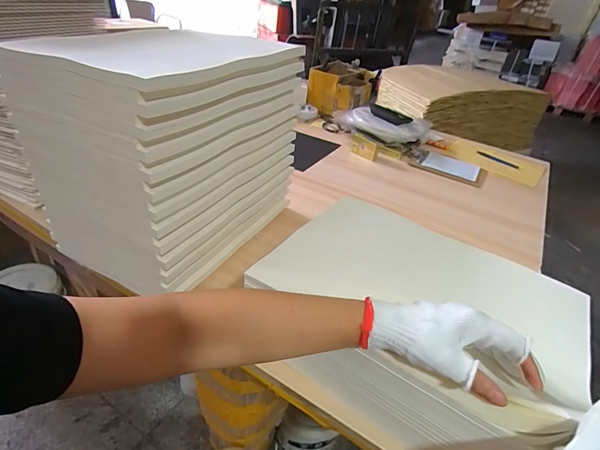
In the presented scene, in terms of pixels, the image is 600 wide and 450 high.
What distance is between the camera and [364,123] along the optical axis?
1151 mm

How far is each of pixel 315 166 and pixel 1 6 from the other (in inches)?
27.90

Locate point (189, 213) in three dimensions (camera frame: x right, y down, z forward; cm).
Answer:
(-16.0, -1.6, 51.4)

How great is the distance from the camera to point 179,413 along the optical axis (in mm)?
1193

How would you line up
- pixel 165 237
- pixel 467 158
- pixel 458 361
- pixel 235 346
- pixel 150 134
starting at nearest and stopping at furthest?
1. pixel 458 361
2. pixel 235 346
3. pixel 150 134
4. pixel 165 237
5. pixel 467 158

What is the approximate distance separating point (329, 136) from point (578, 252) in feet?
6.26

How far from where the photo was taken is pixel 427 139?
120.4 cm

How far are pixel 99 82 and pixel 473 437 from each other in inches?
20.94

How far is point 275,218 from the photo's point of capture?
30.59 inches

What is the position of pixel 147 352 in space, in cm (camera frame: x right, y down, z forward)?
(-13.6, 11.3, 31.5)

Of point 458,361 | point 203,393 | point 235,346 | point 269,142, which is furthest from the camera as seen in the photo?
point 203,393

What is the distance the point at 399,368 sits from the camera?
36.2 centimetres

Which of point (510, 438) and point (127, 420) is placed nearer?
point (510, 438)

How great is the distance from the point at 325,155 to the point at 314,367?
729mm

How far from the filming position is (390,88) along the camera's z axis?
2.35 m

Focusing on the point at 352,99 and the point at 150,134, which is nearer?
the point at 150,134

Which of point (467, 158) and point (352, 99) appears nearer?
point (467, 158)

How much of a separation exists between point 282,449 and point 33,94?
1.15 meters

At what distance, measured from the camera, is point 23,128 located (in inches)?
19.96

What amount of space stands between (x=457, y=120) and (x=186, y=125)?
2.17m

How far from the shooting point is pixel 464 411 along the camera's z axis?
33.8 cm

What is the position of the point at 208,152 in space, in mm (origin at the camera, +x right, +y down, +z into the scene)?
(-129, -102, 504)

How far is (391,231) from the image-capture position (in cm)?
52.0
